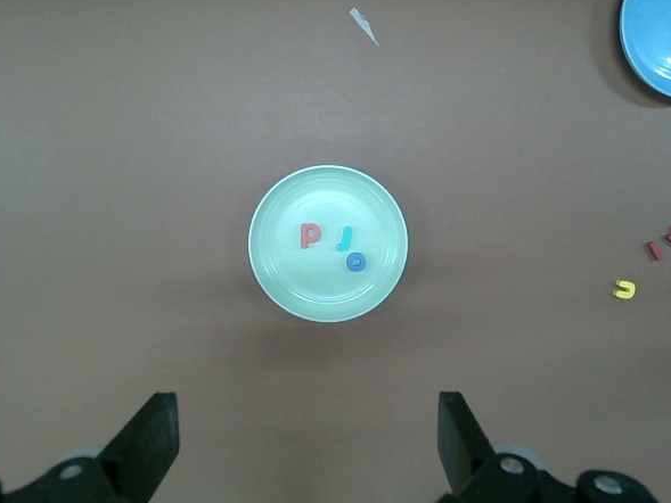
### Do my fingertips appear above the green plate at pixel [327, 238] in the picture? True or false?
false

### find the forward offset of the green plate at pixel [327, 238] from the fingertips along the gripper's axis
40.4 centimetres

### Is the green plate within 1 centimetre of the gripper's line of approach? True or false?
false

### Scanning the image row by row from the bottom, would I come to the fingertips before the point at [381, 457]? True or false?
false

